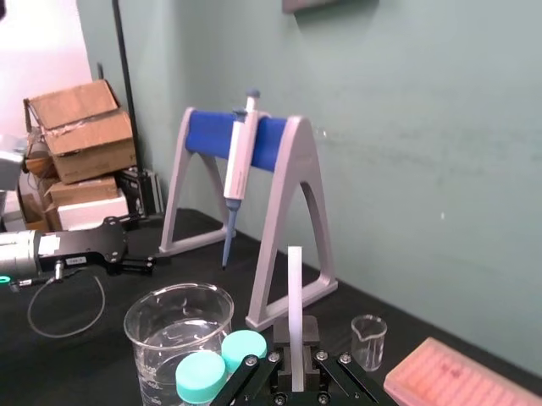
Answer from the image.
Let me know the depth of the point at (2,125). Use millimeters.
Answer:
2060 mm
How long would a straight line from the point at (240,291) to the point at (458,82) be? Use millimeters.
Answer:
525 mm
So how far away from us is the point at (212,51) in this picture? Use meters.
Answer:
1.122 m
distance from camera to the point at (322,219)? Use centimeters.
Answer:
47.2 cm
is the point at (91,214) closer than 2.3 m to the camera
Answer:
Yes
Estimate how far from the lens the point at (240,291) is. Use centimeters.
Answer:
53.1 cm
